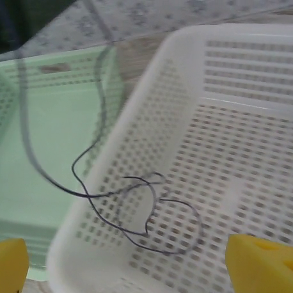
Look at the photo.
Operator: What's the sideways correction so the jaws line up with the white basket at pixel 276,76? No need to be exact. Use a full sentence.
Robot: The horizontal offset in the image from the tool tip to the white basket at pixel 276,76 is 19 centimeters right.
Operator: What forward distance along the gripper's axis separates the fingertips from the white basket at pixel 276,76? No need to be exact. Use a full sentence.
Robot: The along-axis distance from the fingertips to the white basket at pixel 276,76 works out to 25 centimeters.
